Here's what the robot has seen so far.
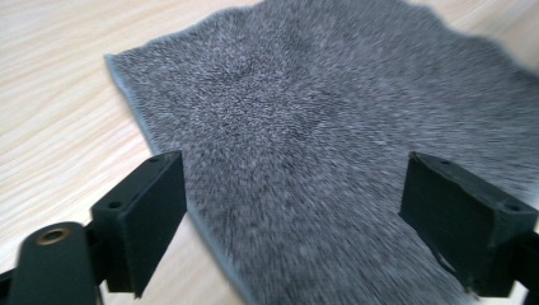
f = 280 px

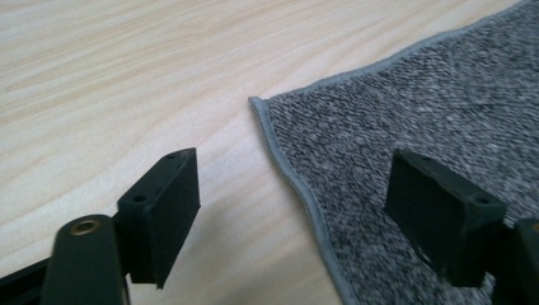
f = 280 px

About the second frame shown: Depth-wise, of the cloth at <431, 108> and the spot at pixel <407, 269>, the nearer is the spot at pixel <407, 269>.
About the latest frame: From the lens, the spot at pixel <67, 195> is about 0.116 m away.
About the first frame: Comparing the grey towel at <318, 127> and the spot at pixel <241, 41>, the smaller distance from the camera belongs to the grey towel at <318, 127>.
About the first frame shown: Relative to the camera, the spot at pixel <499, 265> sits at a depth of 0.065 m.
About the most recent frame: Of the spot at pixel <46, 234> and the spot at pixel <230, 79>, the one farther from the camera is the spot at pixel <230, 79>.
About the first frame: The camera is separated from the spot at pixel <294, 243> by 0.148 m.
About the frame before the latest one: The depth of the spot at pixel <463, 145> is 0.186 m.
